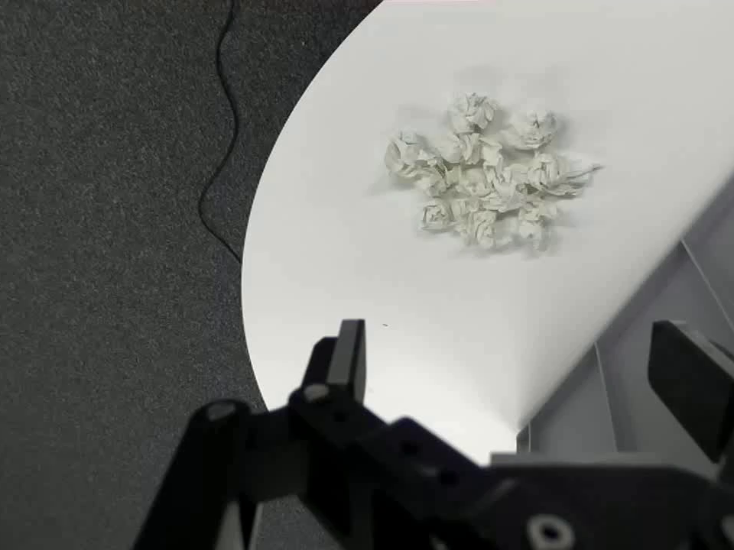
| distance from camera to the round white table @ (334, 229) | 68.5 cm. |
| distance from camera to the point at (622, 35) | 49.0 cm. |
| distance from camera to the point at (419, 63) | 55.5 cm. |
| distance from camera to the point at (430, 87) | 56.4 cm. |
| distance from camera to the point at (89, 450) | 248.9 cm. |
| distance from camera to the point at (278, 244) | 72.2 cm. |
